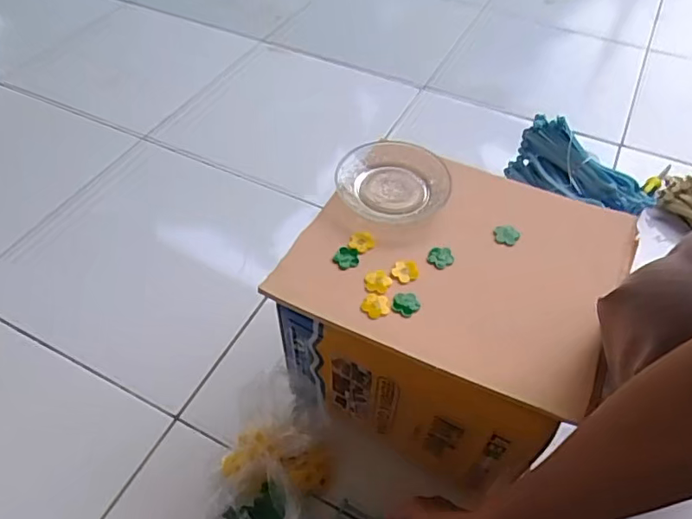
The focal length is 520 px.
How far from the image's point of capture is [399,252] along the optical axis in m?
0.480

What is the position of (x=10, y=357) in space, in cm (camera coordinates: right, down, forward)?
(-43.3, 12.7, 67.3)

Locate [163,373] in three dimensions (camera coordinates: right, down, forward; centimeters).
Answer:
(-32.5, 20.2, 92.5)

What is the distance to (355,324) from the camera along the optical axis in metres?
0.431

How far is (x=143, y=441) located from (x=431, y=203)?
1.749ft

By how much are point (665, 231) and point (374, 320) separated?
2.152 ft

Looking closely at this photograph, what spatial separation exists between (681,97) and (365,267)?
1123 mm

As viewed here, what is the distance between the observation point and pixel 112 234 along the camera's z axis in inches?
34.24

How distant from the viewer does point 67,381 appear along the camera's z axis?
69.9 centimetres

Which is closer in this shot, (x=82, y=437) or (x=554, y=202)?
(x=554, y=202)

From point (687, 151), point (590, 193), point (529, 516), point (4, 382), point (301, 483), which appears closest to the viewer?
point (529, 516)

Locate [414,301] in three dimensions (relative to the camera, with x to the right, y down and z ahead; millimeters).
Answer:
(59, 36, 447)

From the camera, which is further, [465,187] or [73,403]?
[73,403]

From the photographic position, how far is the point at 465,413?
1.457ft

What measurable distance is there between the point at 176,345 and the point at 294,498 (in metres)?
0.507

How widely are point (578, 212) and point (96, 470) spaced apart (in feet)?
2.240

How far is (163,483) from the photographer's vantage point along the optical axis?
26.43 inches

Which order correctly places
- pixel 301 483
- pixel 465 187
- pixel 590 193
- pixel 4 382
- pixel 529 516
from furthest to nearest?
pixel 590 193
pixel 4 382
pixel 301 483
pixel 465 187
pixel 529 516

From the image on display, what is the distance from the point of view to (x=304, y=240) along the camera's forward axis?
0.490 metres

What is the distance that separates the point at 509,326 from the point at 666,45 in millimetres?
1328

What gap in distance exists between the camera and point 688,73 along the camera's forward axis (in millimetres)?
1194

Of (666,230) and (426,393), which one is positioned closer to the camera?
(426,393)

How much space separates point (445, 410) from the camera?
0.460 meters
